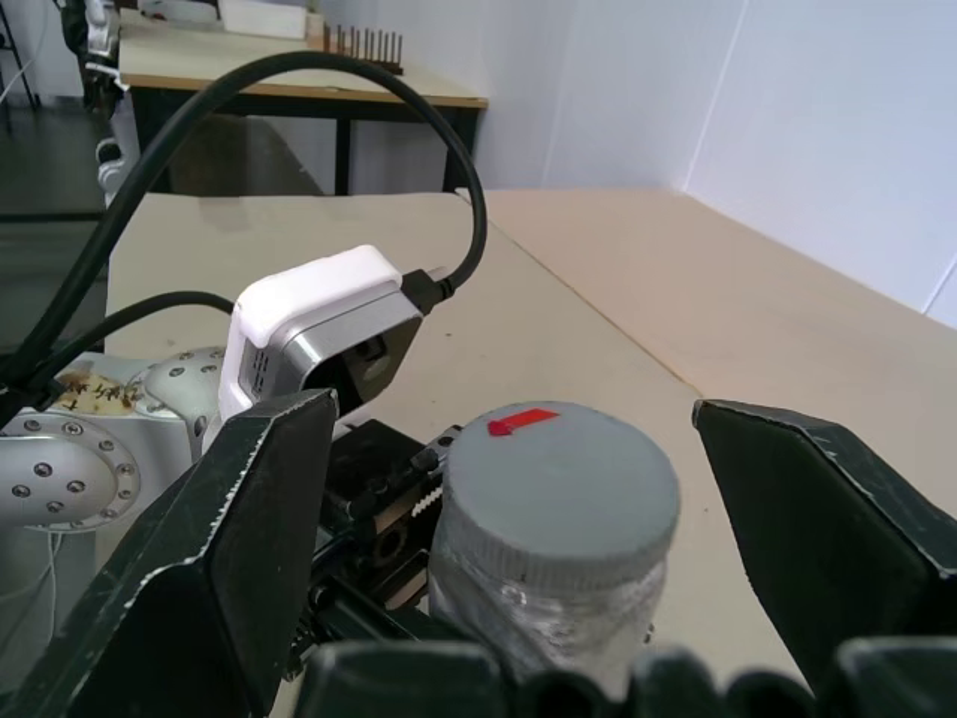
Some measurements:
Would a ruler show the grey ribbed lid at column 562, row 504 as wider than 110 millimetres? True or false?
False.
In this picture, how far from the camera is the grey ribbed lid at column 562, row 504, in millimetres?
116 millimetres.
